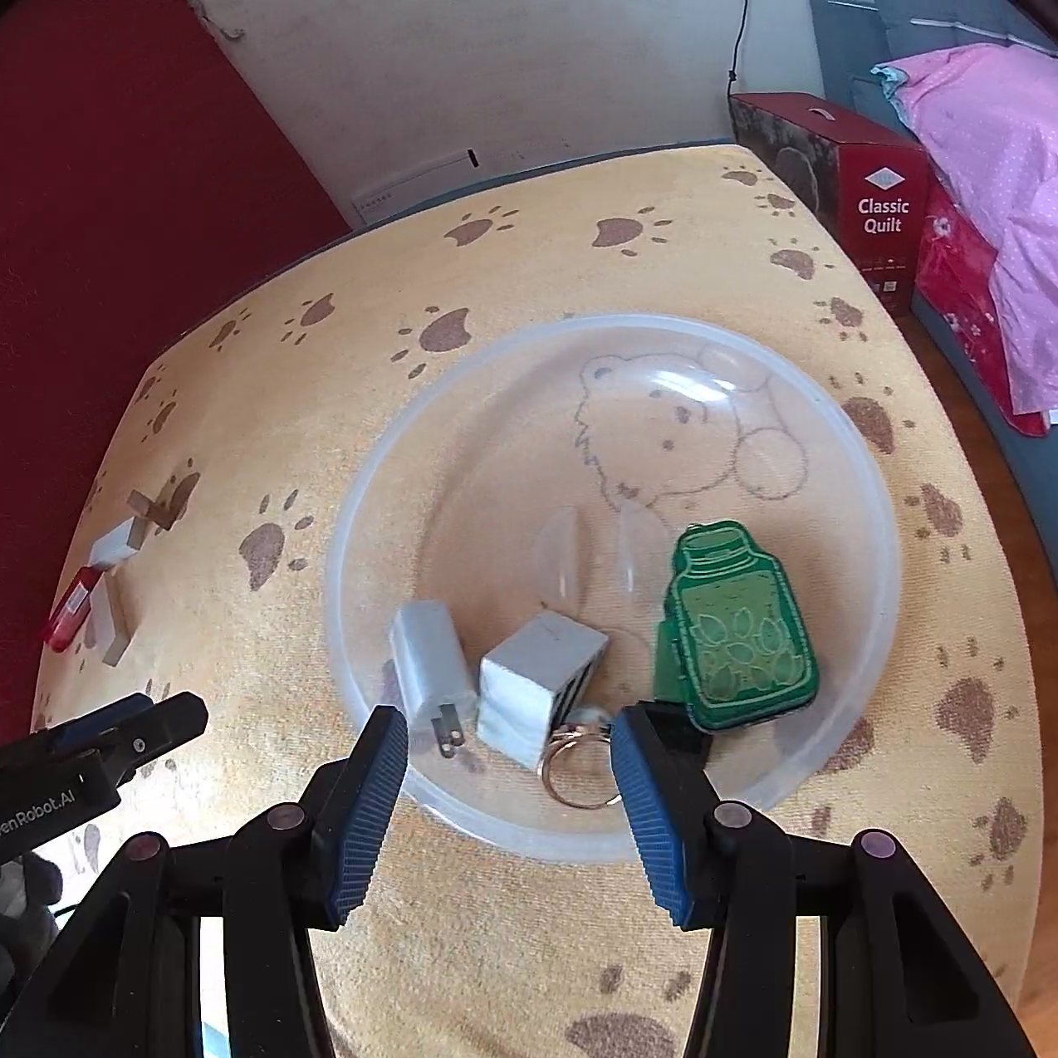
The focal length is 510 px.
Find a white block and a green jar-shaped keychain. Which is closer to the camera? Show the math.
White block: pixel (534, 676), depth ≈ 16.9 cm
Green jar-shaped keychain: pixel (732, 613), depth ≈ 14.5 cm
Comparison: 14.5 < 16.9
Answer: green jar-shaped keychain
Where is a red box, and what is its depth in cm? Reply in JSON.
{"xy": [866, 219], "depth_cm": 70.3}
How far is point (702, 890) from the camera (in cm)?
6.4
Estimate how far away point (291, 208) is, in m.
0.973
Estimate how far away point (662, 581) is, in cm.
19.6
